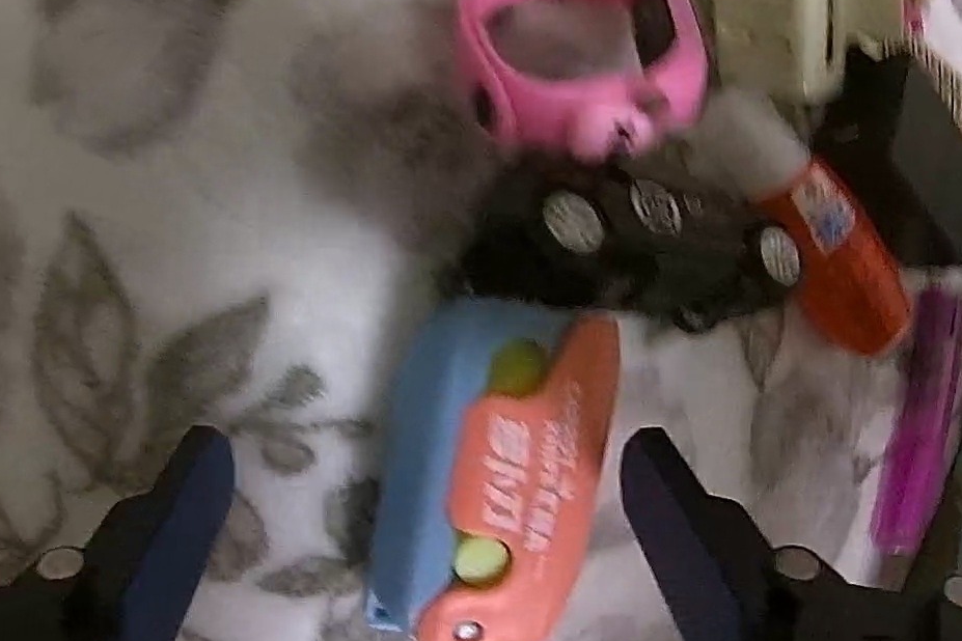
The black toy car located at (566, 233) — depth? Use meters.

That's 0.102 meters.

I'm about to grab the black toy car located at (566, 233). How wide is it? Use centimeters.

I'd estimate 2.5 centimeters.

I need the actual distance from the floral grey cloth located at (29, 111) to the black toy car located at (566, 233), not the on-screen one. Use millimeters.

Roughly 116 millimeters in a straight line.

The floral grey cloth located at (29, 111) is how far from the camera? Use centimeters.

12.0 centimeters from the camera.

